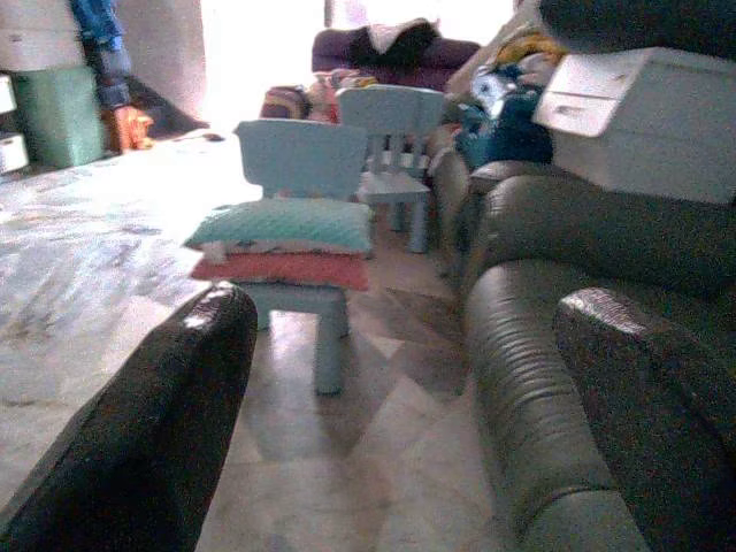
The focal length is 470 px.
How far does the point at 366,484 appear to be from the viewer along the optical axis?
1.024 meters

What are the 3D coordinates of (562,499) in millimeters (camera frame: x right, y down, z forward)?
(238, 281, 576)

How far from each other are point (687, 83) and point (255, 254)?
1.007 metres

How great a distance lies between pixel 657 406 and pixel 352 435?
1.143 metres

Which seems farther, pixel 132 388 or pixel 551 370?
pixel 551 370

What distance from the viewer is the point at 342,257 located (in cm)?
114.6

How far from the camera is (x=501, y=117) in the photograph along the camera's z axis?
1373 millimetres

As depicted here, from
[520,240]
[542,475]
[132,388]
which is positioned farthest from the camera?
[520,240]

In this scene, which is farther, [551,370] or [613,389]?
[551,370]

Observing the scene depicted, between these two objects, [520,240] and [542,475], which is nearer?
[542,475]

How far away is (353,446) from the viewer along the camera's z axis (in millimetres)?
1113

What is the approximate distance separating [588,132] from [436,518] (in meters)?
0.910

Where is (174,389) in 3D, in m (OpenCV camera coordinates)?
(-0.027, 0.016, 0.065)

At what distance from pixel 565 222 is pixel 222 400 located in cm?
103.1

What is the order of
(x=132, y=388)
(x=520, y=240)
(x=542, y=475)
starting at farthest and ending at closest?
(x=520, y=240), (x=542, y=475), (x=132, y=388)

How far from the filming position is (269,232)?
3.651 ft

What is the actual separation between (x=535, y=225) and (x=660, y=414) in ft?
3.251

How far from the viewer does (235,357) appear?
3.44 inches

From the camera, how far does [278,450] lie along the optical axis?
3.563 feet

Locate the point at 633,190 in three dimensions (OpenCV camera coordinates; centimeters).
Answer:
(60.7, -18.7, 107.6)

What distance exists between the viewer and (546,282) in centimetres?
94.1

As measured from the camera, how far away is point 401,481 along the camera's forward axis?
3.410ft

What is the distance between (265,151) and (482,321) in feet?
2.457
